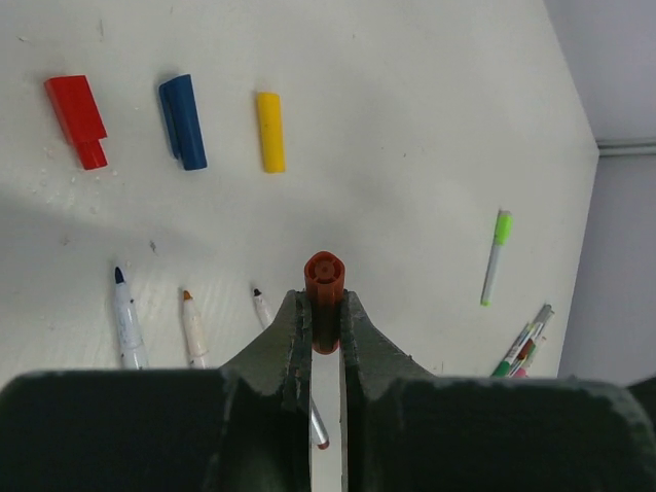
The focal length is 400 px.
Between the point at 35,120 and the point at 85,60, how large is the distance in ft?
0.103

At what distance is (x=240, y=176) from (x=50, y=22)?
9.8cm

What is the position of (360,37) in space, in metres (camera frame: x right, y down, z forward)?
(0.022, -0.140, 0.271)

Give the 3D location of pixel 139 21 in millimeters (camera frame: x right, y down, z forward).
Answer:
(-80, -96, 171)

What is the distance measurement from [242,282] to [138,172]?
78 mm

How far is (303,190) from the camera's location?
248 mm

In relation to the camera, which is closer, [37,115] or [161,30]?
[37,115]

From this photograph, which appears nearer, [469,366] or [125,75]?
[125,75]

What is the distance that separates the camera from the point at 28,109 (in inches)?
5.78

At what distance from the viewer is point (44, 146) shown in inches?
5.96

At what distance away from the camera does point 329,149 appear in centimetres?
26.0

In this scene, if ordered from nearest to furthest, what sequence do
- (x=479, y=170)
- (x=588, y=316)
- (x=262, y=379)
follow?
(x=262, y=379), (x=479, y=170), (x=588, y=316)

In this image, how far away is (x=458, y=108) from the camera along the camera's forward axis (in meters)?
0.375

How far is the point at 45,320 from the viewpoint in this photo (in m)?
0.157

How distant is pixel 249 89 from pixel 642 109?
77.6 cm

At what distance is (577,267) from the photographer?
77.4 centimetres

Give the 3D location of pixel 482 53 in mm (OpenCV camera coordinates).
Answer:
(154, -192, 399)

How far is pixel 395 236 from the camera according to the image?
0.323m

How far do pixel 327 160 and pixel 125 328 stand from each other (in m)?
0.153

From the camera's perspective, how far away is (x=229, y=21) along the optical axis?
201 mm

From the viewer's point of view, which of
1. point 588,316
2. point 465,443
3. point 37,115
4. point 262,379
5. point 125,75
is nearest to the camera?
point 465,443

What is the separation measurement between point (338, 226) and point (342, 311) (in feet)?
0.511
